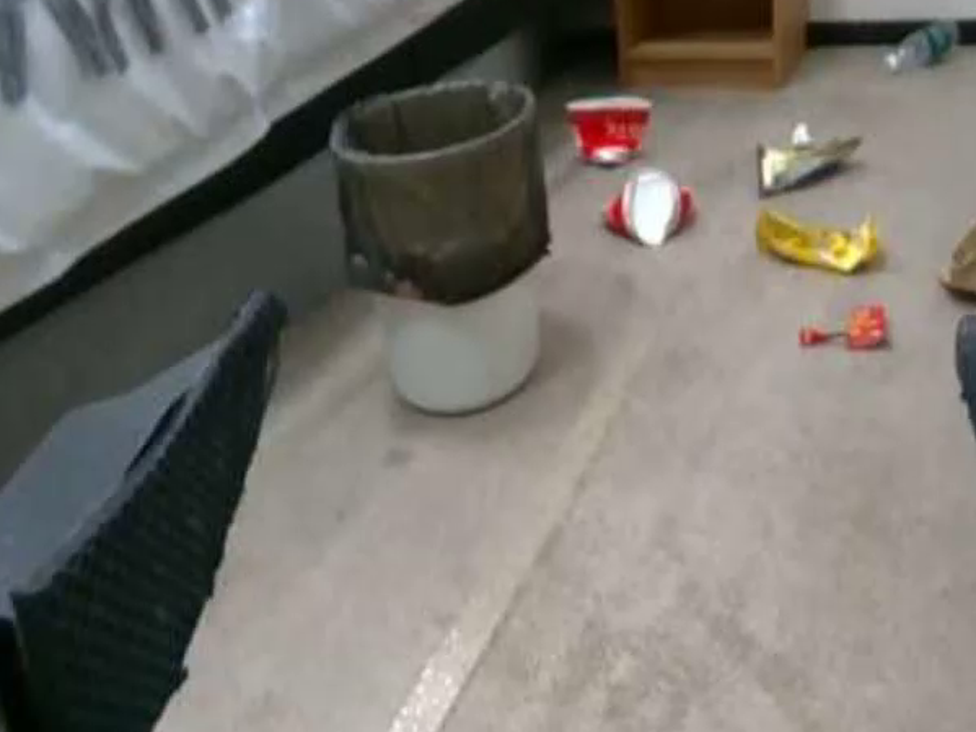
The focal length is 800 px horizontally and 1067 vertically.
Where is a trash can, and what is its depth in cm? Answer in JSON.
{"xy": [444, 204], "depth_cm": 87.2}
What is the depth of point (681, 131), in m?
1.66
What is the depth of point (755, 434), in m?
0.88
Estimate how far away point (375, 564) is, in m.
0.80
